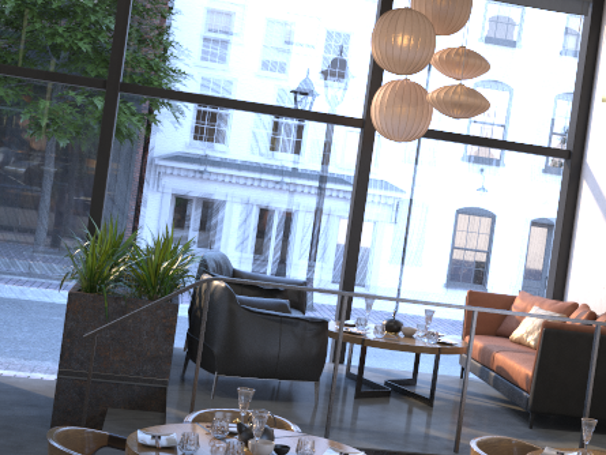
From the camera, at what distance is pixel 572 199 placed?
1019 centimetres

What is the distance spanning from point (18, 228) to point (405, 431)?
3992 mm

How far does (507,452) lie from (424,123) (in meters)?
3.20

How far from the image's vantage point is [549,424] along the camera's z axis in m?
8.29

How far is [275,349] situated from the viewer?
7811 millimetres

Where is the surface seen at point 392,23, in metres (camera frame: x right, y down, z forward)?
(0.63, -1.43, 8.44)

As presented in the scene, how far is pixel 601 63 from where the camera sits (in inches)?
394

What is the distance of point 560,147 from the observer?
34.0 ft

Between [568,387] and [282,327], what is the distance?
1960 mm

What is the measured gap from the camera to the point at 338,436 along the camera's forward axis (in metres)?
7.05

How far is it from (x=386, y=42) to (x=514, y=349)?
2.53 meters

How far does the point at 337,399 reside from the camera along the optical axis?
27.2ft

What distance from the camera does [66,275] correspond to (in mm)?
8010

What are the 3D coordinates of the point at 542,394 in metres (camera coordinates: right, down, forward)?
(1.60, 1.12, 7.97)

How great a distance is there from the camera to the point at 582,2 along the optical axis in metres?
10.2

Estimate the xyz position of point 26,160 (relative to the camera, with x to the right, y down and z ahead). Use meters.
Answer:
(-2.16, -0.53, 9.91)
